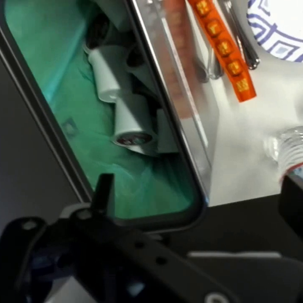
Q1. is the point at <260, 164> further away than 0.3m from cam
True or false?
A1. true

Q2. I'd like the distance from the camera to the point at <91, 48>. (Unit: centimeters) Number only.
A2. 31.4

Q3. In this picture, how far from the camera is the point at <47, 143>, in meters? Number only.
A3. 0.262

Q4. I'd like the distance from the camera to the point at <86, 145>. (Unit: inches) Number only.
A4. 12.1

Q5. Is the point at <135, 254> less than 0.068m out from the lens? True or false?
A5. false

